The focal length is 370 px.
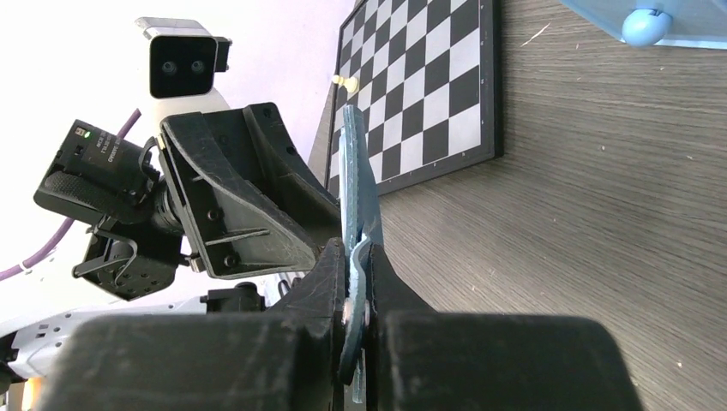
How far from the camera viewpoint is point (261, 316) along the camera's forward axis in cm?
3.4

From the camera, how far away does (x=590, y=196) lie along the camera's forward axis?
227 mm

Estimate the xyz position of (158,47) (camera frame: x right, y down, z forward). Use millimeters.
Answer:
(-119, -91, 211)

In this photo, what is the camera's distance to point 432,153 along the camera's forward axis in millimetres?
338

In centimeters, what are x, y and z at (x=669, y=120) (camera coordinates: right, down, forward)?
(16.3, -4.6, 19.7)

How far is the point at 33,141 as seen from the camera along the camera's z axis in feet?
1.883

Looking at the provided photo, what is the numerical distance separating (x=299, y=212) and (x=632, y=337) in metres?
0.197

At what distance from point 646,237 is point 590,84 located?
0.345ft

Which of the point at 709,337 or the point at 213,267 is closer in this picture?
the point at 709,337

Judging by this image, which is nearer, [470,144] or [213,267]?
[213,267]

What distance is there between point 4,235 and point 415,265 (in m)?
0.680

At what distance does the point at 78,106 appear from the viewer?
22.93 inches

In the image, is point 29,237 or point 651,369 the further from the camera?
point 29,237

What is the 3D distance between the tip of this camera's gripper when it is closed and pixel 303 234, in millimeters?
51

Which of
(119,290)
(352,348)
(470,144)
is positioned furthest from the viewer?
(119,290)

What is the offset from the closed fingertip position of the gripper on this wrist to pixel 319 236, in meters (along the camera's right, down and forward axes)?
(-0.025, 0.001, 0.075)

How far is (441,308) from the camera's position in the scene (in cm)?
32.4

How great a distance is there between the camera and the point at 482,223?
0.984 ft

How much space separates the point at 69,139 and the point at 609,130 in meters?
0.344

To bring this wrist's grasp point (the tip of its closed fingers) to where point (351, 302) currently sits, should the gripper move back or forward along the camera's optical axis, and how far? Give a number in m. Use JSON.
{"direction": "back", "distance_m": 0.065}

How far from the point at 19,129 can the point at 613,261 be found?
0.773 meters

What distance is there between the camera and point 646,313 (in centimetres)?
19.1

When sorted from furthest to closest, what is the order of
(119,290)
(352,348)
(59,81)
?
(59,81)
(119,290)
(352,348)

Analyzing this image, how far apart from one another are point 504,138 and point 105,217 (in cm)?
31.7

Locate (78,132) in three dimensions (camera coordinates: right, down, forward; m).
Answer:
(-0.192, -0.050, 0.246)

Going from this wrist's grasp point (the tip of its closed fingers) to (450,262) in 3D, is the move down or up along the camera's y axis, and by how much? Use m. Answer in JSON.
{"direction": "down", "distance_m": 0.032}

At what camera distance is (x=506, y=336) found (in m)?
0.032
